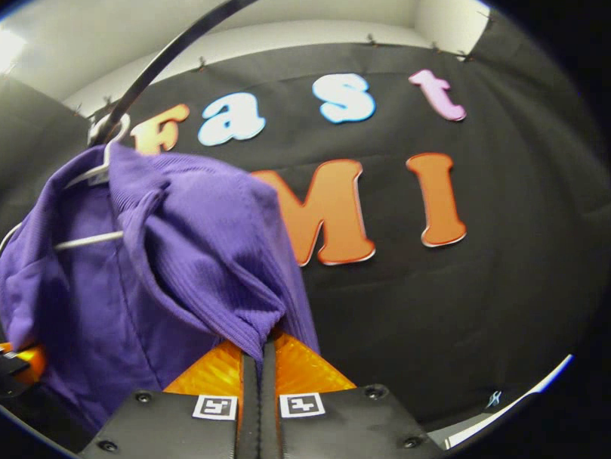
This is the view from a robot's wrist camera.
Seen from the camera, the spot at column 355, row 200 lies at a depth of 27 inches.
From where the picture was taken, the spot at column 241, row 157 is about 29 inches away.
The estimated depth of the spot at column 302, row 268 from the camera is 27 inches.
From the viewpoint, the spot at column 282, row 92 is farther than the spot at column 314, row 383 by approximately 26 inches.
